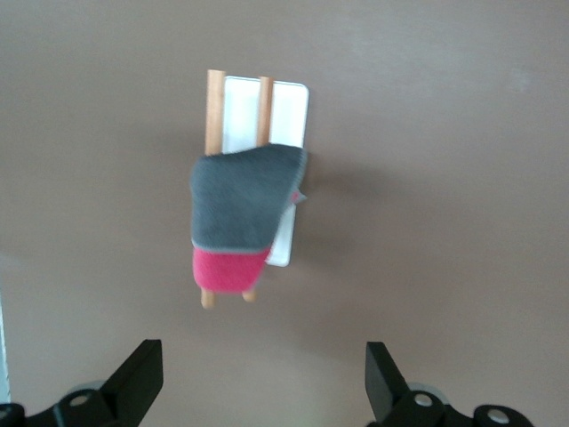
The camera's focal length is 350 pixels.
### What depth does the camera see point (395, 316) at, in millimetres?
492mm.

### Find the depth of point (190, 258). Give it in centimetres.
51.0cm.

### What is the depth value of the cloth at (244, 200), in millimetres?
334mm.

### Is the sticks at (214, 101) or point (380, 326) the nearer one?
The sticks at (214, 101).

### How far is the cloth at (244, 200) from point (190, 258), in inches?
8.6in.

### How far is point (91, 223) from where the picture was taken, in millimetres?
518mm.

